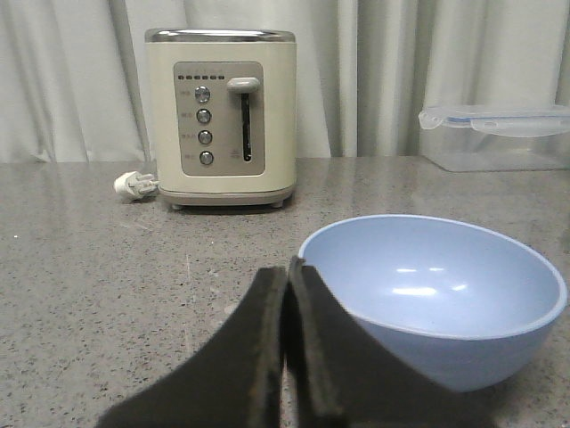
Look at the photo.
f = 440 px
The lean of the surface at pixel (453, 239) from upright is 13°.
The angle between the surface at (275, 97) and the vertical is 1°.
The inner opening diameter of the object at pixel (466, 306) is 12.7 cm.
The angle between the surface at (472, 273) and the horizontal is 73°.
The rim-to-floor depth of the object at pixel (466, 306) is 5.3 cm.
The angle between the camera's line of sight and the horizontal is 21°.
